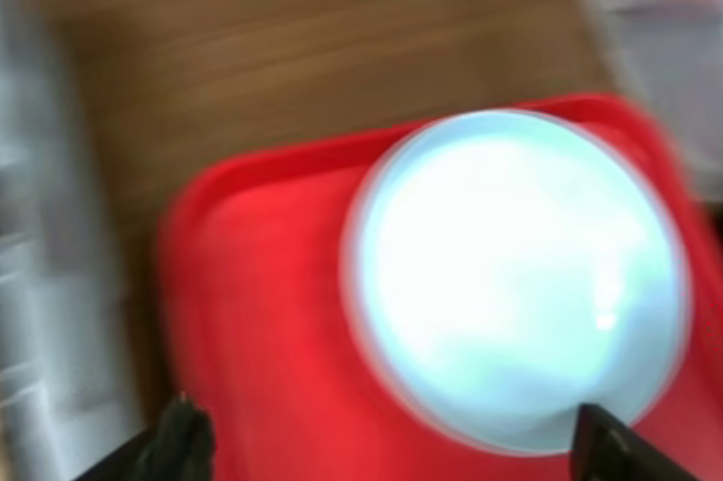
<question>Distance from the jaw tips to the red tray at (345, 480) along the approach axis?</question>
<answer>0.129 meters</answer>
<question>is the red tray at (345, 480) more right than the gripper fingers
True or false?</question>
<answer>false</answer>
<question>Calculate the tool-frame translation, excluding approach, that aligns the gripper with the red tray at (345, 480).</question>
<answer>0.022 meters left; 0.162 meters down</answer>
